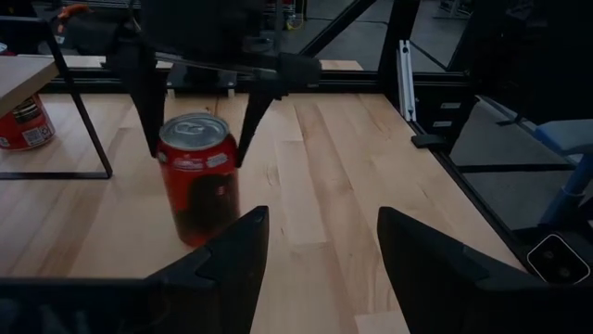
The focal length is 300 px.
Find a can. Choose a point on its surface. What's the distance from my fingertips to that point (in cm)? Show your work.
Where the fingertips would meet: pixel (326, 222), depth ≈ 11.0 cm
Can: pixel (196, 152), depth ≈ 22.7 cm
Forward = object depth − fingertip depth = 22.7 − 11.0 = 11.7 cm
Right of the fingertips ≈ -8.7 cm
Down from the fingertips ≈ -3.2 cm
Distance = √(forward² + right² + down²) = √(11.7² + (-8.7)² + (-3.2)²) = 14.9 cm
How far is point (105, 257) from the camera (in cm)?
28.3
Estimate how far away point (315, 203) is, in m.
0.36
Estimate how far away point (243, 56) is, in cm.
23.0
